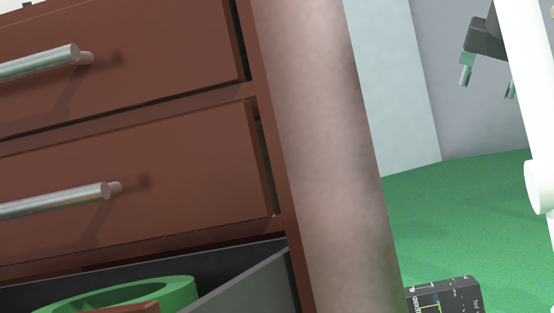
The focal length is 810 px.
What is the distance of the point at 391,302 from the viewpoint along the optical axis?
0.668 m

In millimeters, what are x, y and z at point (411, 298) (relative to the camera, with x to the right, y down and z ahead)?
(162, 171, 971)

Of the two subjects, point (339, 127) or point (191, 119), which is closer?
point (191, 119)

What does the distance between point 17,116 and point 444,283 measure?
63.4 centimetres

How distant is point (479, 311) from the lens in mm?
965

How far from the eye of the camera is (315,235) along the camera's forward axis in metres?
0.513

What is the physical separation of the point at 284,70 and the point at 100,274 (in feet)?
0.761

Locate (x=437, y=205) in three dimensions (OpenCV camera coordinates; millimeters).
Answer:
(541, 166, 2720)

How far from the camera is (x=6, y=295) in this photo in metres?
0.659

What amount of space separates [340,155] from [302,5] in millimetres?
115

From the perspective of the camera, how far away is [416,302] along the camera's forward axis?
3.185 feet

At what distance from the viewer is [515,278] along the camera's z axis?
4.501 feet

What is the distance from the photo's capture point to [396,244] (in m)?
2.048

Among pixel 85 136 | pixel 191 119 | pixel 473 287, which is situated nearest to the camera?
pixel 191 119

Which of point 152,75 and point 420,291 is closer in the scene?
point 152,75

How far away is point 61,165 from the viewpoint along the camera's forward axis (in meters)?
0.520

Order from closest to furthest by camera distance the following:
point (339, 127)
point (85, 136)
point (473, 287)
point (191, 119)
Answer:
point (191, 119) → point (85, 136) → point (339, 127) → point (473, 287)

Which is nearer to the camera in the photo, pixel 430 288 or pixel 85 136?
pixel 85 136

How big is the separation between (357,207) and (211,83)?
7.62 inches

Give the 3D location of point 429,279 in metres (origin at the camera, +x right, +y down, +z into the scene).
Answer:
(0.287, 0.231, 1.516)

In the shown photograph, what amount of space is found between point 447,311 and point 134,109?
583 mm

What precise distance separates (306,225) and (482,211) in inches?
75.40

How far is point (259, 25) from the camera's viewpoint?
0.490m
